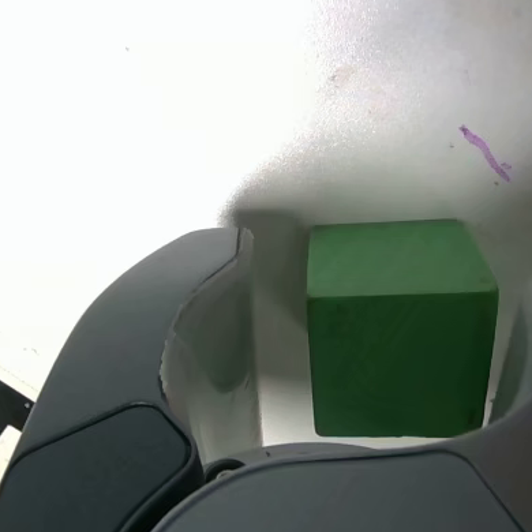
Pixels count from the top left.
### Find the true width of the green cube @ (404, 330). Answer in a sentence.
That'd be about 1.6 in.

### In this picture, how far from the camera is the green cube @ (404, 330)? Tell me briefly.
Looks like 4.5 in.

